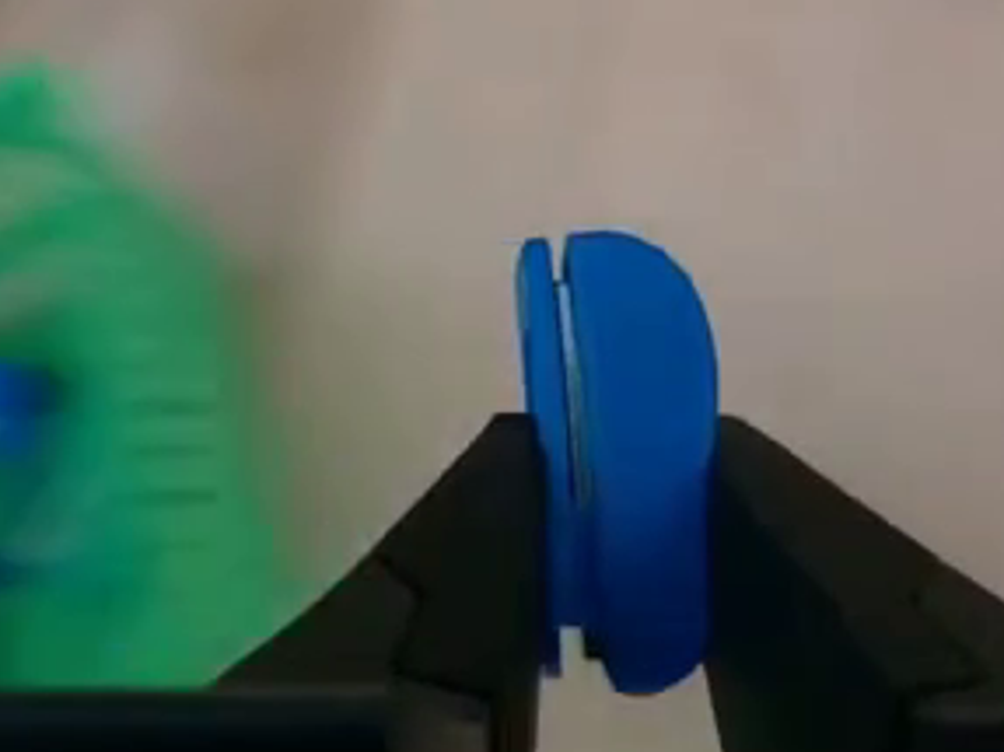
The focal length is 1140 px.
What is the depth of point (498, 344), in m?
0.197
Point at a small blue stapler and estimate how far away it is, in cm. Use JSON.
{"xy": [610, 452], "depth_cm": 9.3}
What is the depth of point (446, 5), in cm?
21.9
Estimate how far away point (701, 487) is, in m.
0.092
